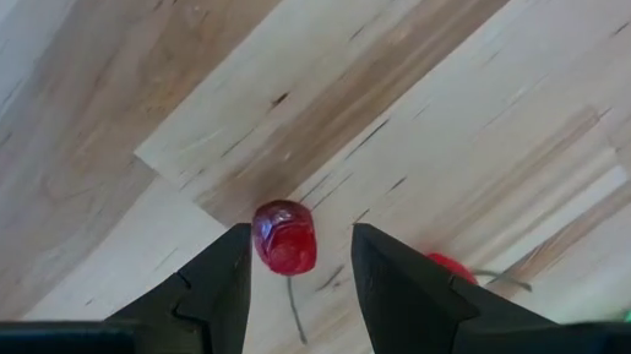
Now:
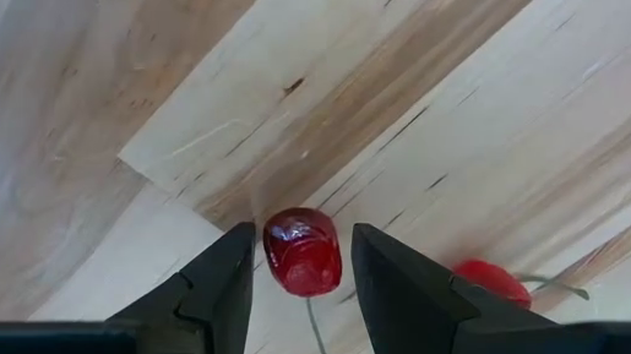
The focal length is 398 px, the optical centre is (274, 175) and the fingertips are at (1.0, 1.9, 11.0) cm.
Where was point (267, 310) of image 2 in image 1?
[254, 293]
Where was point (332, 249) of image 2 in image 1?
[309, 233]
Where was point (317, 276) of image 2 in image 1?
[296, 256]
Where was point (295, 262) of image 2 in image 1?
[277, 242]
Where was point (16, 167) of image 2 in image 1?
[50, 160]
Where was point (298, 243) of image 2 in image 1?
[281, 226]
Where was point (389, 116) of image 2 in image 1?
[356, 127]
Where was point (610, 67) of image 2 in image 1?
[533, 93]
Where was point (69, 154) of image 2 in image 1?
[93, 151]
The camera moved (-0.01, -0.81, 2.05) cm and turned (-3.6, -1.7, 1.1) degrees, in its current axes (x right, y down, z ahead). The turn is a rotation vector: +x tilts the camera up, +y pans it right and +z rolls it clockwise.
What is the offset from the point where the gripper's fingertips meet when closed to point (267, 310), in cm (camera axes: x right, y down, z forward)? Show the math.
Same point in image 1: (254, 293)
Lens distortion: small
With the camera's turn undone = (254, 293) rotated by (3.6, 1.7, -1.1) degrees = (268, 266)
Shift in y = 266 − 310 = -44 px
Pixels from centre = 266 − 175 = 91 px
Depth = (focal length × move down − pixels from centre × move ahead) ÷ shift = (398 × (-0.81) − 91 × 2.05) ÷ (-44) = (-322.38 − 186.55) ÷ (-44) = -508.93 ÷ (-44) = 11.6 cm
Right of the camera = (x − centre x) × depth ÷ focal length = (267 − 274) × 11.6 ÷ 398 = -0.2 cm
Down from the camera = (y − centre y) × depth ÷ focal length = (310 − 175) × 11.6 ÷ 398 = 3.9 cm
Offset = (right, down, depth) − fingertips = (-0.2, 3.9, 11.6) − (1.0, 1.9, 11.0) = (-1.2, 2.0, 0.6) cm
Would the fingertips close on that exact spot? no
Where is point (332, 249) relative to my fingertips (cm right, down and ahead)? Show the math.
Same point in image 1: (309, 233)
Lens distortion: small
With the camera's turn undone = (309, 233) rotated by (3.6, 1.7, -1.1) degrees = (322, 207)
Shift in y = 207 − 249 = -42 px
Pixels from centre = 207 − 175 = 32 px
Depth = (focal length × move down − pixels from centre × move ahead) ÷ shift = (398 × (-0.81) − 32 × 2.05) ÷ (-42) = (-322.38 − 65.6) ÷ (-42) = -387.98 ÷ (-42) = 9.2 cm
Right of the camera = (x − centre x) × depth ÷ focal length = (332 − 274) × 9.2 ÷ 398 = 1.3 cm
Down from the camera = (y − centre y) × depth ÷ focal length = (249 − 175) × 9.2 ÷ 398 = 1.7 cm
Offset = (right, down, depth) − fingertips = (1.3, 1.7, 9.2) − (1.0, 1.9, 11.0) = (0.3, -0.2, -1.8) cm
Would the fingertips close on that exact spot? yes
